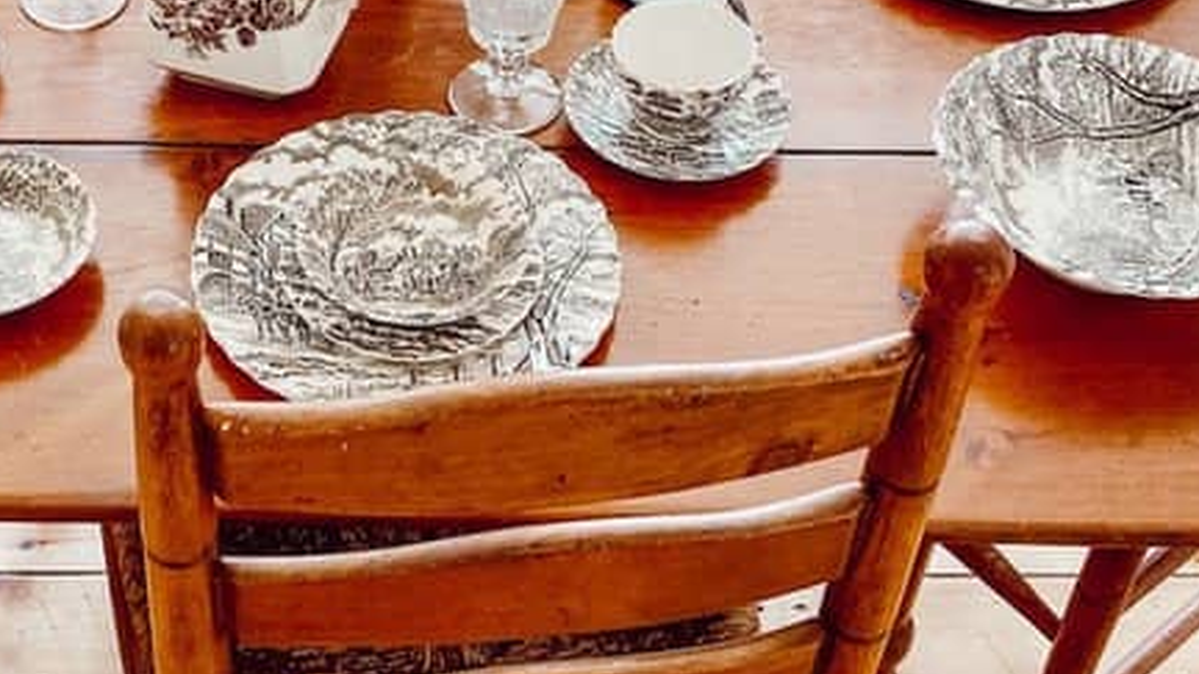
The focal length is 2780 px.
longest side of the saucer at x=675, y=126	0.14 m
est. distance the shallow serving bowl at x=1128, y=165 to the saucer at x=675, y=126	0.28 m
